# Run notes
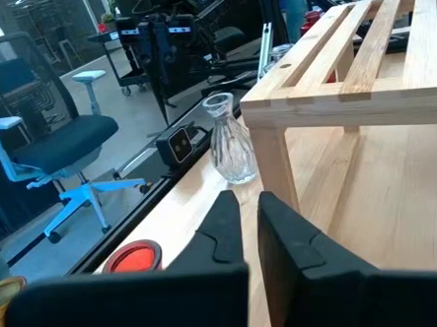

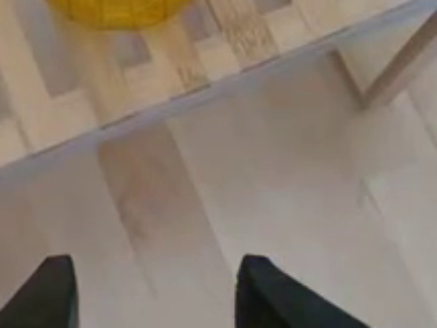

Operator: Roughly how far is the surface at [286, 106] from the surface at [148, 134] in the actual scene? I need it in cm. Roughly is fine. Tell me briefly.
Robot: My estimate is 9cm.
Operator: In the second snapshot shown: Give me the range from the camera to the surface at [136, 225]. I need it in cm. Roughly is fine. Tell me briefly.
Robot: Its depth is about 39cm.
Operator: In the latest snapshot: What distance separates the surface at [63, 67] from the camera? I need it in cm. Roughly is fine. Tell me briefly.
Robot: Looks like 24cm.
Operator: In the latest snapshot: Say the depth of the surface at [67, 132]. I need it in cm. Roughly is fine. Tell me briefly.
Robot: Its depth is about 23cm.
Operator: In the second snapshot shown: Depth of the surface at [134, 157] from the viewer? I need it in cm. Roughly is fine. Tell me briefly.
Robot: Close to 40cm.
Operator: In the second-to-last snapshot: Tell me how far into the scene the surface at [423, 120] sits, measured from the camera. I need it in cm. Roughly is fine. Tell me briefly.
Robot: It's roughly 16cm from the lens.
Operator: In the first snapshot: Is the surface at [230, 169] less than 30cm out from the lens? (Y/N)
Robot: N
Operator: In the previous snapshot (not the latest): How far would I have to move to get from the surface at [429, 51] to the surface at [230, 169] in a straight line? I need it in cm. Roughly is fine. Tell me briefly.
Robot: Estimated: 27cm.
